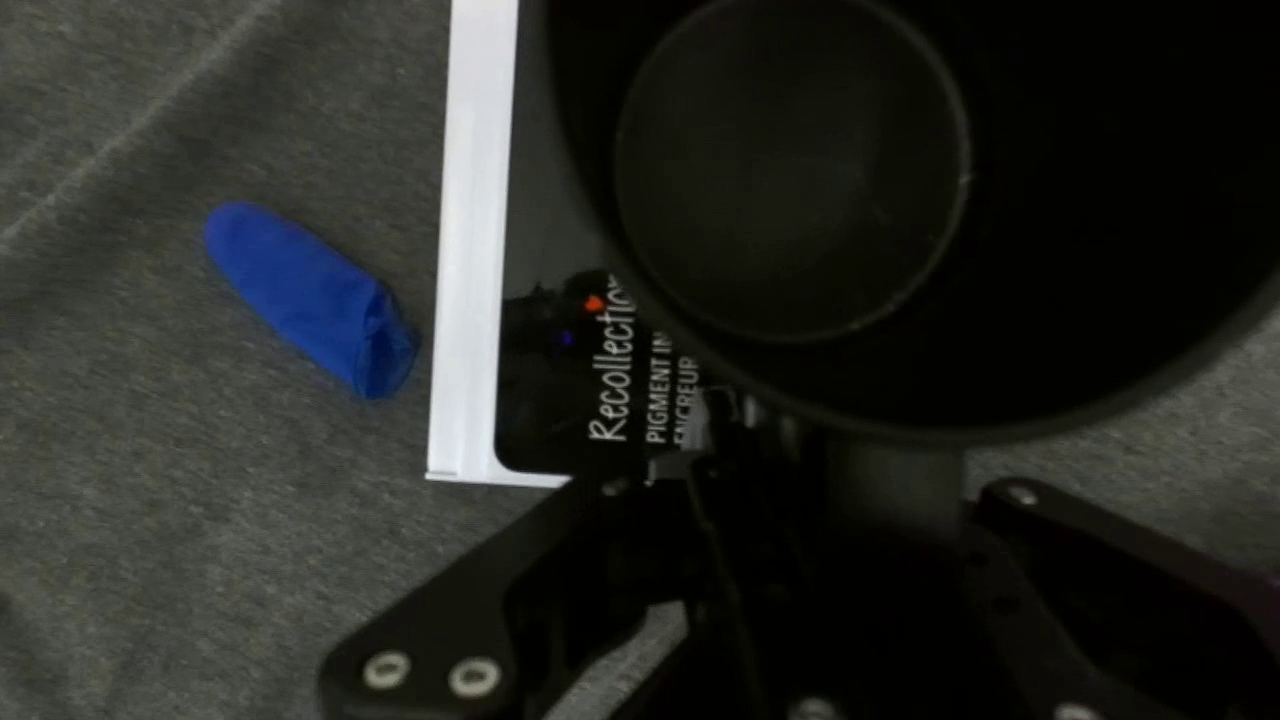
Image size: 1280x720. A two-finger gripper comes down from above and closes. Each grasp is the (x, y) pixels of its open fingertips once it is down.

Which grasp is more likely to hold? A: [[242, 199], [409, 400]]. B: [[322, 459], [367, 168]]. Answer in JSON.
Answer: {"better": "B", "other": "slips"}

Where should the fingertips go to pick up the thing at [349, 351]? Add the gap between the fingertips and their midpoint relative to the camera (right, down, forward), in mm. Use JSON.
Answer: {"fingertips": [[261, 361], [377, 221]], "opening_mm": 49, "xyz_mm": [-85, -19, 195]}

